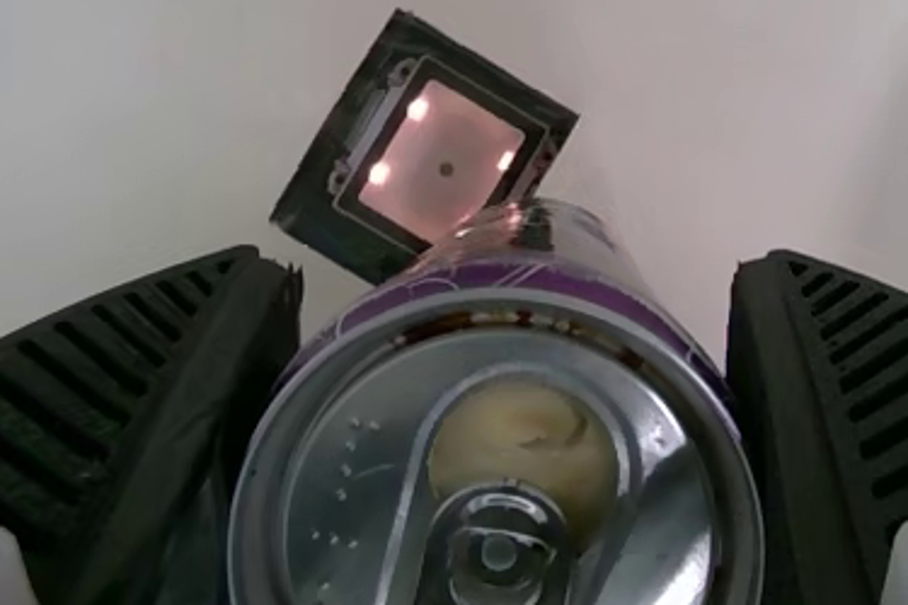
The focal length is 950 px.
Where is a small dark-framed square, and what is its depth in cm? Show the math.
Location: (437, 134)
Endpoints: (358, 273), (488, 60)
Span in the image = sqrt((488 - 358)**2 + (273 - 60)**2) = 250 px
Real span ~ 7.0 cm
Distance from the camera = focal length * real span / span in the image = 950 * 7.0 / 250 = 26.6 cm
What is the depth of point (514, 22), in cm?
26.3
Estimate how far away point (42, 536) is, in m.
0.076
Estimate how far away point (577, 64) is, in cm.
26.4
